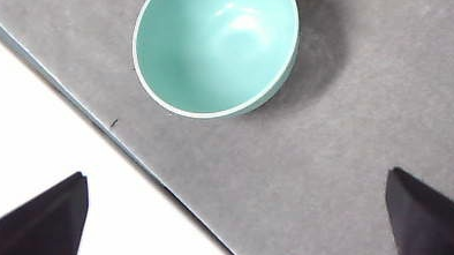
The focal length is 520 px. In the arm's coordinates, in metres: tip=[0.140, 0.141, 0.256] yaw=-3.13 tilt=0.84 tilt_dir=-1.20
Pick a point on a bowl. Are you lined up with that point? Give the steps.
Bowl: at (216, 35)
Spot straight below the gripper: (370, 247)
Error right in the picture ≈ -0.101 m
Error up in the picture ≈ 0.155 m
Picture right, in the arm's axes = (cos(yaw), sin(yaw)) = (cos(-3.13), sin(-3.13)) = (-1.000, -0.012)
Picture up, in the arm's axes = (-sin(yaw), cos(yaw)) = (0.012, -1.000)
Move = error right · picture right + error up · picture up = -0.101 · (-1.000, -0.012) + 0.155 · (0.012, -1.000) = (0.103, -0.154) m
Target = tip + move = (0.140, 0.141) + (0.103, -0.154) = (0.243, -0.013) m
Distance to move = √(0.103² + (-0.154)²) = 0.185 m
Lined up (within 0.02 m)? 0.185 ≥ 0.02, so no
